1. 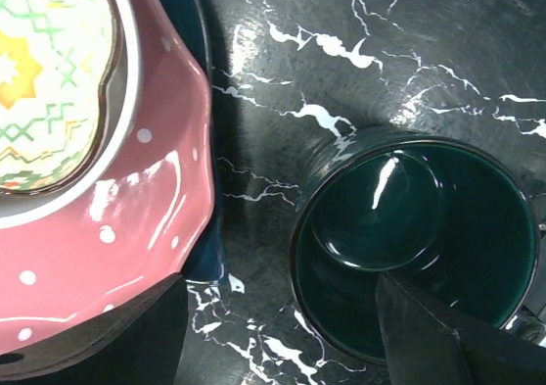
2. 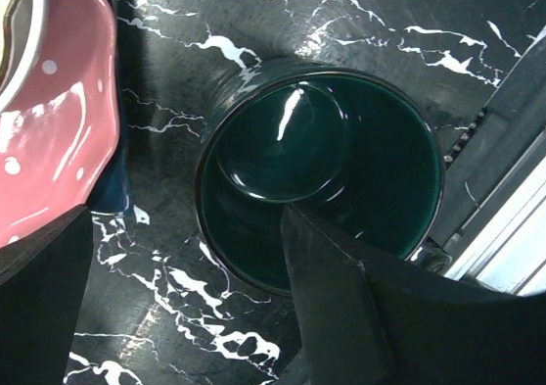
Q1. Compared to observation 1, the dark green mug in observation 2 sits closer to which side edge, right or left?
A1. Left

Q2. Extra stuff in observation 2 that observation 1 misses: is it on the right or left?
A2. Right

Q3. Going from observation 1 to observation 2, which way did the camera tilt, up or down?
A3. Down

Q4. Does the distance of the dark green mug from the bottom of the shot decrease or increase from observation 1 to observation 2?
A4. Increase

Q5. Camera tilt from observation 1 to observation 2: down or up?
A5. Down

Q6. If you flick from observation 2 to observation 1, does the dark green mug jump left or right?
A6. Right

